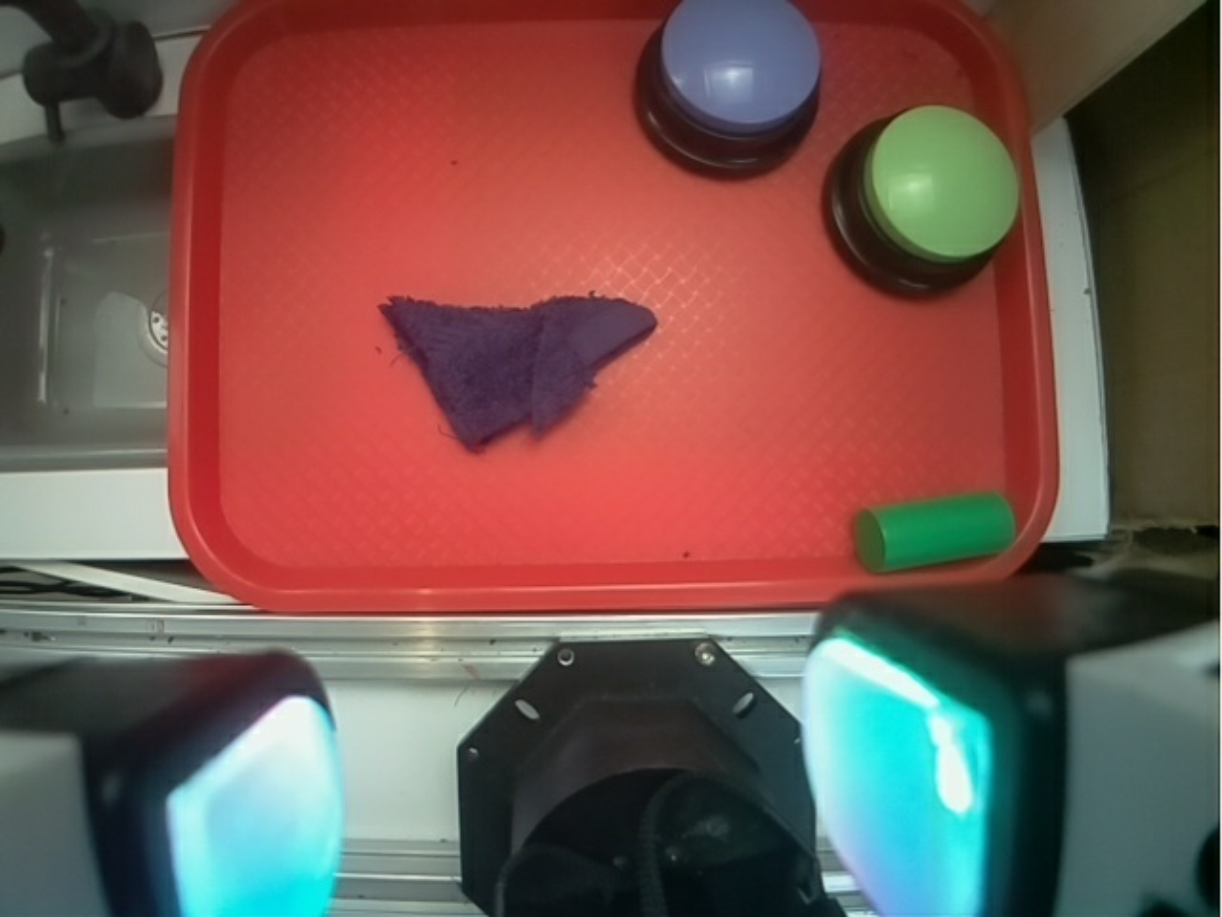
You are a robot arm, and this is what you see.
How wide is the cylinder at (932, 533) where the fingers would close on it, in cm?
The cylinder at (932, 533): about 2.8 centimetres.
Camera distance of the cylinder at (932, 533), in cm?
26.8 centimetres from the camera.
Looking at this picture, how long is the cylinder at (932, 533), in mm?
close to 71 millimetres
